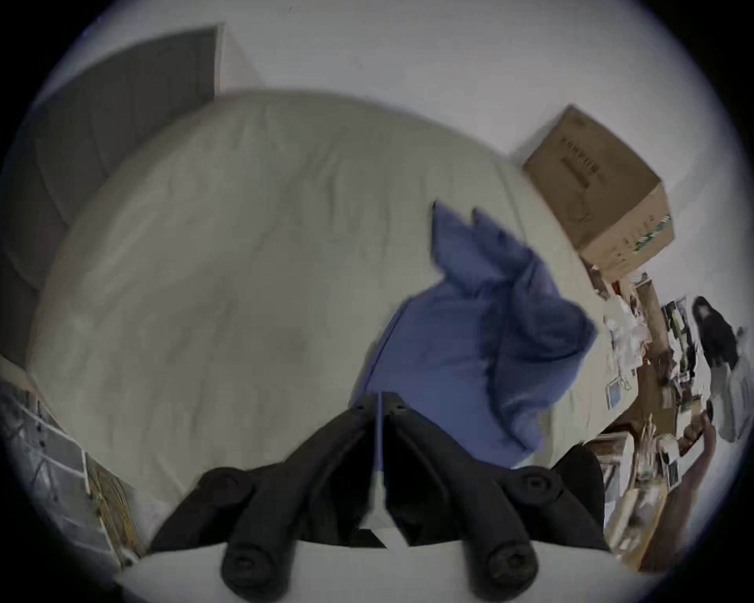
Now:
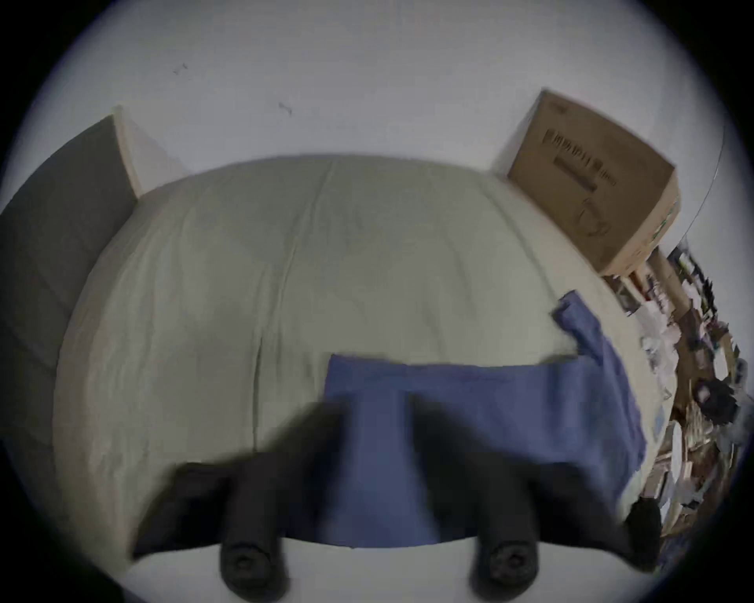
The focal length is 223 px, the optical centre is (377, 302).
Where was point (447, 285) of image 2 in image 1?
[441, 182]
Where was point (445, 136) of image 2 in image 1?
[476, 118]
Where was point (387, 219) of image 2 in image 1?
[413, 146]
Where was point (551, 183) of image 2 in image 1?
[555, 178]
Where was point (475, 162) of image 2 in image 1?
[497, 146]
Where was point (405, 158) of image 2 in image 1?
[440, 124]
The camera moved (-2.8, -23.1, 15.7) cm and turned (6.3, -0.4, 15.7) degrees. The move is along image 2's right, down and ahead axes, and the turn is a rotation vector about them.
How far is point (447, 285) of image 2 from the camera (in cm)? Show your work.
Match in image 1: (441, 182)
Lens distortion: too large to triangulate
Depth by eye ~ 32.6 cm
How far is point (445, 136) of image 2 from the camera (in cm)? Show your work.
Match in image 1: (476, 118)
Lens distortion: too large to triangulate
Depth by eye ~ 64.9 cm
